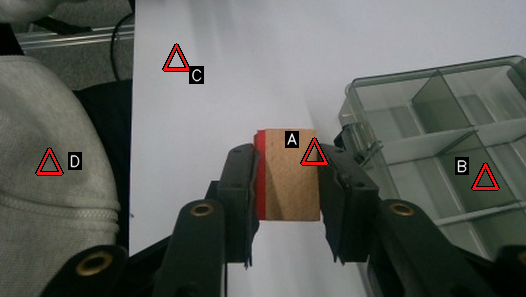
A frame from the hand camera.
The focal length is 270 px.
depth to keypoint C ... 9.4 inches.
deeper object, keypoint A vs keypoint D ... Keypoint D.
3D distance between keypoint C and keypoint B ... 9.7 inches.
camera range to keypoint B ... 6.4 inches.
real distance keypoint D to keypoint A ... 9.2 inches.
